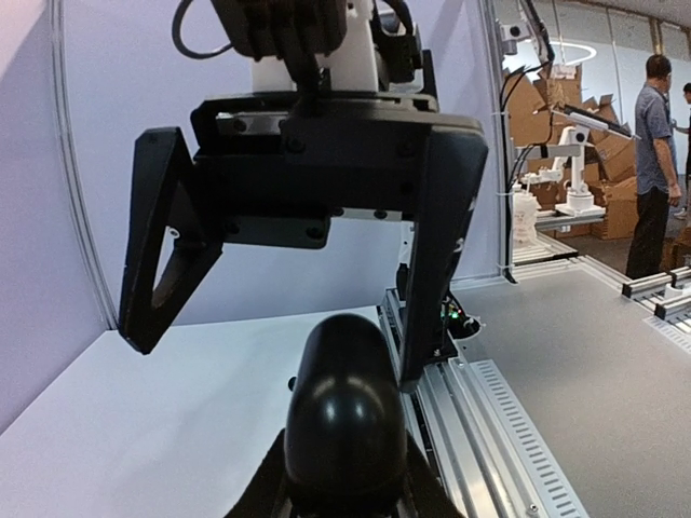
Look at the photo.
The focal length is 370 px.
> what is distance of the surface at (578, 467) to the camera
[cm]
30.2 centimetres
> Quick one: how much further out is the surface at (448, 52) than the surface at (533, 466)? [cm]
37.7 centimetres
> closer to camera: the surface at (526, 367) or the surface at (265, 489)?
the surface at (265, 489)
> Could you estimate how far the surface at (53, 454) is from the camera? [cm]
38.4 centimetres
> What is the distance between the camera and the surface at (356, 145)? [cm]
12.3 centimetres
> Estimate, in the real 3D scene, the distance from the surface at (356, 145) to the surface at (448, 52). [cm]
74.1 centimetres
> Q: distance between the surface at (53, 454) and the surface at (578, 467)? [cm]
71.6 centimetres
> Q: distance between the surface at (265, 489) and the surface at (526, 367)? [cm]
54.3 centimetres
